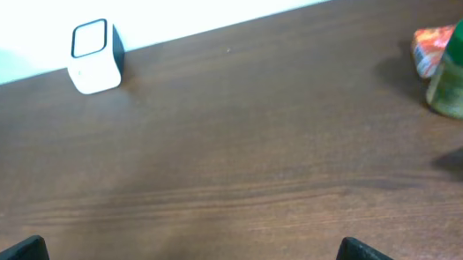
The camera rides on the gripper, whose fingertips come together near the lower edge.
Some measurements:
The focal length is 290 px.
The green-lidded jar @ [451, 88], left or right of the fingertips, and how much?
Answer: Close to 262mm right.
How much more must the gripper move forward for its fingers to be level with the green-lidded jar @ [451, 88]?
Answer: That'd be 215mm.
